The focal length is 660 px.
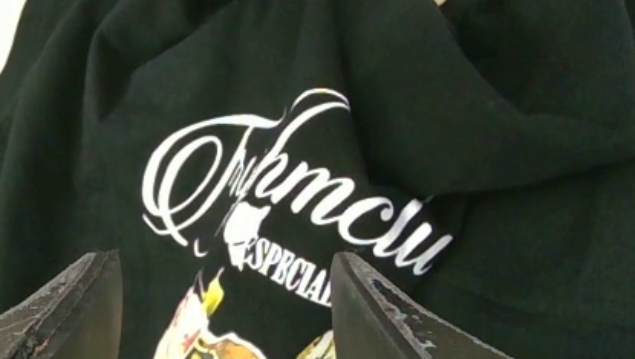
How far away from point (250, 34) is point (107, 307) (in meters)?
0.160

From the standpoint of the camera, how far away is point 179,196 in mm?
281

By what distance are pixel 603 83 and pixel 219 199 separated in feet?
0.477

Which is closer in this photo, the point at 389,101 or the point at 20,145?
the point at 389,101

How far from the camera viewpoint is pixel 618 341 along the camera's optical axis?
19.6 centimetres

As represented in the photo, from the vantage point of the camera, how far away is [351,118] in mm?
220

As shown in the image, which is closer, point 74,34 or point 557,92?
point 557,92

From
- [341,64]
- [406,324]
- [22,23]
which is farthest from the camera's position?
[22,23]

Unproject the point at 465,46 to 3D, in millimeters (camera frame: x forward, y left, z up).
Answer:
(250, -53, 49)

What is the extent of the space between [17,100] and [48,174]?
0.044 meters

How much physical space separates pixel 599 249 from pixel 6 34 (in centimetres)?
32.2

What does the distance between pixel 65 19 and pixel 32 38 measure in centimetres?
5.3

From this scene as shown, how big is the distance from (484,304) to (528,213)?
3.2 centimetres

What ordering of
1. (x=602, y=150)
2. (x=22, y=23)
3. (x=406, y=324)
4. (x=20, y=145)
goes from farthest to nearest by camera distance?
(x=22, y=23) → (x=20, y=145) → (x=602, y=150) → (x=406, y=324)

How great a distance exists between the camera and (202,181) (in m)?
0.276

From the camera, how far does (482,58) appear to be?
0.791 ft

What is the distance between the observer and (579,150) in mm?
206

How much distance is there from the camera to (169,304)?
27.5 centimetres

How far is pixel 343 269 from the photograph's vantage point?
0.136 metres

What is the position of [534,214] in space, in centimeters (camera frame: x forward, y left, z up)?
(21.5, -6.7, -1.1)

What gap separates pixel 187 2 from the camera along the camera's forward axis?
290mm

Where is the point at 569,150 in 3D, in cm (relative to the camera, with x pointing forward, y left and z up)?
(20.7, -7.4, 0.9)

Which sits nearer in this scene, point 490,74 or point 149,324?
point 490,74
